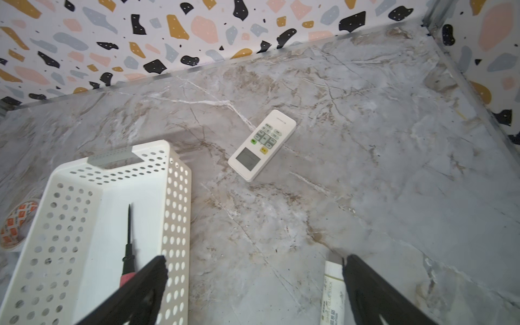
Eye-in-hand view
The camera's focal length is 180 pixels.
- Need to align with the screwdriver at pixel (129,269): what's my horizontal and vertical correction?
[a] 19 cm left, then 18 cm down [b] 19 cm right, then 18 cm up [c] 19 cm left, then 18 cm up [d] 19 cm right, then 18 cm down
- a
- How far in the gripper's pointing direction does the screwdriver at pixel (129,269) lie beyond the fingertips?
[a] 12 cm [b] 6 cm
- a
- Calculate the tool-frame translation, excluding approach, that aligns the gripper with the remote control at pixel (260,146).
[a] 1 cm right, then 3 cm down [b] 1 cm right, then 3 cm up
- a
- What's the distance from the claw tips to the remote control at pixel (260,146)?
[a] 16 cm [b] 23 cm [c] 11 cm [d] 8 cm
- b
